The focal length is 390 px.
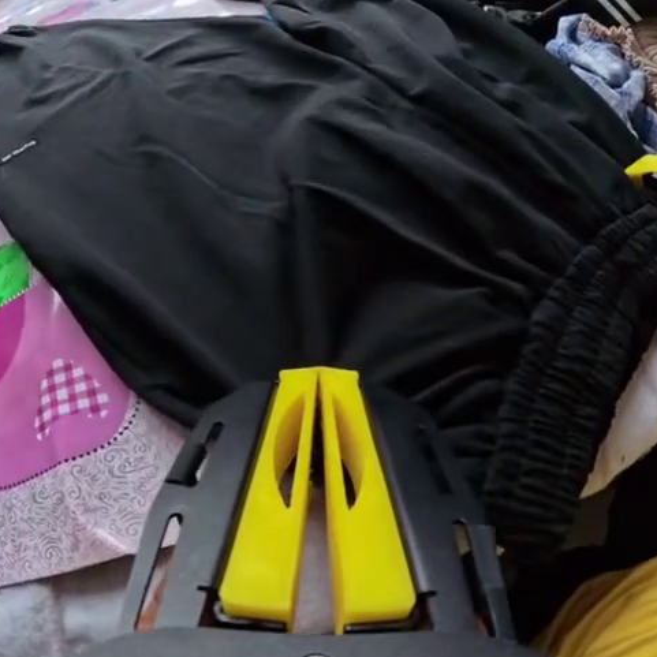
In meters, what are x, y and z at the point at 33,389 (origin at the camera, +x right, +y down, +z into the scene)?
(-0.191, 0.034, 0.202)

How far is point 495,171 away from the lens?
0.29 m

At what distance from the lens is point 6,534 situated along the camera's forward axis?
162 millimetres

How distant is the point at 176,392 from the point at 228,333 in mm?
46

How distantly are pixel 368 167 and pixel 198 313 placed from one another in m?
0.16

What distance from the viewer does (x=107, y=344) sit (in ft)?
0.72

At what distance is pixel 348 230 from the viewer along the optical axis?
25.0cm

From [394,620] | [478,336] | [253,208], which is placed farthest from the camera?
[253,208]

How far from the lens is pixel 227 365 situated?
0.21 m

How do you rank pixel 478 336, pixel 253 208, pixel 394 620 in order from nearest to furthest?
pixel 394 620 → pixel 478 336 → pixel 253 208

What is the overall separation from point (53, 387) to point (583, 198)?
407mm

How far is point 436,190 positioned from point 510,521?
0.20 meters

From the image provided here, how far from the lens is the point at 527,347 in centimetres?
20.0

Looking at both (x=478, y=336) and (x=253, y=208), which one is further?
(x=253, y=208)

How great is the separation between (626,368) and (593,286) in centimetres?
5.8

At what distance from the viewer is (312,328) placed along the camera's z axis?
22.4cm

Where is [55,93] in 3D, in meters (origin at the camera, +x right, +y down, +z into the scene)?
(-0.335, -0.313, 0.367)

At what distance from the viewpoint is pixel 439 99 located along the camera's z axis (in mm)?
319

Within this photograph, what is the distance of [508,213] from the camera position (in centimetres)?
24.2

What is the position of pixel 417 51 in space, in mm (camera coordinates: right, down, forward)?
(97, -298, 353)

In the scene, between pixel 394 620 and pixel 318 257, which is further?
pixel 318 257

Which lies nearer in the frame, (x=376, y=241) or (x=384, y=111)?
(x=376, y=241)

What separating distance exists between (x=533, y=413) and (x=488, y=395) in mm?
26
